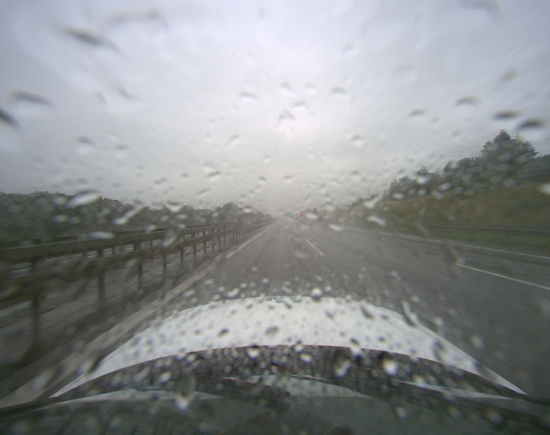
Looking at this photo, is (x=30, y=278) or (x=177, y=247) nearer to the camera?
(x=30, y=278)

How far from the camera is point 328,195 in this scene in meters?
35.1

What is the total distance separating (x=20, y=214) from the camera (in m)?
25.0

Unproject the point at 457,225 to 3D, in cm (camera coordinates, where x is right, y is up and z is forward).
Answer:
(1600, -73, 1810)

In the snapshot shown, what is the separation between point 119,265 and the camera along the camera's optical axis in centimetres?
516

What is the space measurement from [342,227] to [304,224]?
7917 millimetres

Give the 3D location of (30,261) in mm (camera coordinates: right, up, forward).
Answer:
(-4211, -751, 3787)

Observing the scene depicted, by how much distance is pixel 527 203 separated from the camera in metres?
14.7

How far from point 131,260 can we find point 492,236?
58.6 feet

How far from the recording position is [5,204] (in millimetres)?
23697

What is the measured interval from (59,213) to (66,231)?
2.42 meters

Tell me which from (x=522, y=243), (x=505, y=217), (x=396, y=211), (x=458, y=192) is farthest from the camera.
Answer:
(x=396, y=211)

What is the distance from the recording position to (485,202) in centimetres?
1898

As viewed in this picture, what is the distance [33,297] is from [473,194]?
30.8 metres

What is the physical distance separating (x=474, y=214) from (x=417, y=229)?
515 centimetres

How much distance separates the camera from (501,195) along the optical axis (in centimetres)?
1818

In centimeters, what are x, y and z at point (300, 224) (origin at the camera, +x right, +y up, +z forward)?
(365, -99, 3019)

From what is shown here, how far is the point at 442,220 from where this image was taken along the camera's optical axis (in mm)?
19774

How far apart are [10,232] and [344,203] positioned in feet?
135

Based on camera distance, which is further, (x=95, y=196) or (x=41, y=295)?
(x=95, y=196)

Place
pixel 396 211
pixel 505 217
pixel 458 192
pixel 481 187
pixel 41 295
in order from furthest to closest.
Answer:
pixel 396 211, pixel 458 192, pixel 481 187, pixel 505 217, pixel 41 295

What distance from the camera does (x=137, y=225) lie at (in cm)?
4268

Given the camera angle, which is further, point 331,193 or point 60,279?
point 331,193
